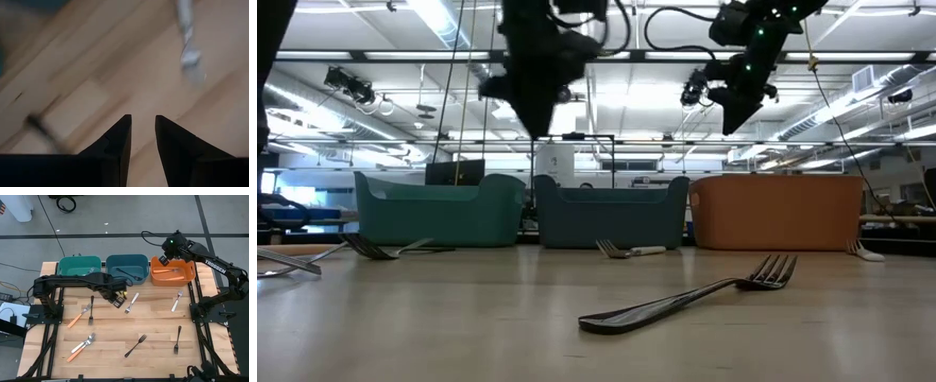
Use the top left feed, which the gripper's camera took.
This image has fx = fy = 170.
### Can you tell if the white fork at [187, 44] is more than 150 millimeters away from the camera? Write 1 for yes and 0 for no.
1

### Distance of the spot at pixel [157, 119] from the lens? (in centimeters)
10.0 centimeters

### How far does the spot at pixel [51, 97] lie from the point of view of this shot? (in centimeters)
24.6 centimeters

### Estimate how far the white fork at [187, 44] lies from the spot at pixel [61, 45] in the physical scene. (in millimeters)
176 millimeters

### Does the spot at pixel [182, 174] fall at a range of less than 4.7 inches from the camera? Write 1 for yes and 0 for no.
1

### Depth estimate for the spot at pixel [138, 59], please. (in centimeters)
23.9 centimeters

